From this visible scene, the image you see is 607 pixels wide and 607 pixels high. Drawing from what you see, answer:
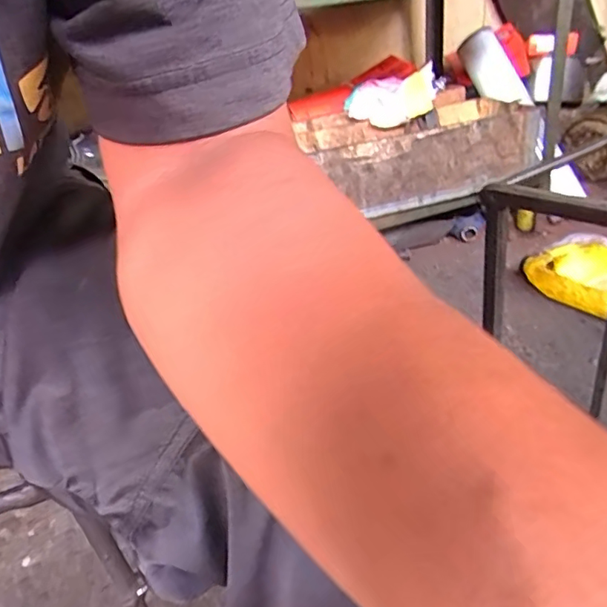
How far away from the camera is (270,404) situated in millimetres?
113

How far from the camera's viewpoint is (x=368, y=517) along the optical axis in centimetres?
8.1

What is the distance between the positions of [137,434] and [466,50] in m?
1.34

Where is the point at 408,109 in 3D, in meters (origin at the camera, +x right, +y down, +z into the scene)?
(0.234, -0.432, 1.165)

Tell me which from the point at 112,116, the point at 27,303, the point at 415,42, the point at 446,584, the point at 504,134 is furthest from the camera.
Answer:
the point at 415,42

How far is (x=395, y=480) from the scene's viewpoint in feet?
0.25

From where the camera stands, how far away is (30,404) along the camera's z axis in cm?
24.5

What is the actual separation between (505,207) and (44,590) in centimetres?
64.4

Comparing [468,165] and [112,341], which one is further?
[468,165]

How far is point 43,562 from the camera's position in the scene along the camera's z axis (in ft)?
2.10

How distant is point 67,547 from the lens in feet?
2.15

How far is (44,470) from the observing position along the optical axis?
0.906ft

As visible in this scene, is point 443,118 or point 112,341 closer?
point 112,341

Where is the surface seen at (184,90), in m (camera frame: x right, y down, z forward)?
(-0.041, -0.074, 0.181)

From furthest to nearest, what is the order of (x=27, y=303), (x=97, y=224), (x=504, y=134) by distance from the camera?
1. (x=504, y=134)
2. (x=97, y=224)
3. (x=27, y=303)

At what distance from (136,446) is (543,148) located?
4.004 feet

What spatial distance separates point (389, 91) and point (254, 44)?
1.09 metres

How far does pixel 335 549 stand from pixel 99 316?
0.567ft

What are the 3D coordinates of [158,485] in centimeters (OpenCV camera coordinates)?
(-6.2, 7.8, 22.4)

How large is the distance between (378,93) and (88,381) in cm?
113.2

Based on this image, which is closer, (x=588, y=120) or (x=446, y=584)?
(x=446, y=584)

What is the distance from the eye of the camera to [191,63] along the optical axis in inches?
6.99

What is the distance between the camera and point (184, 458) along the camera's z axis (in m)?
0.21
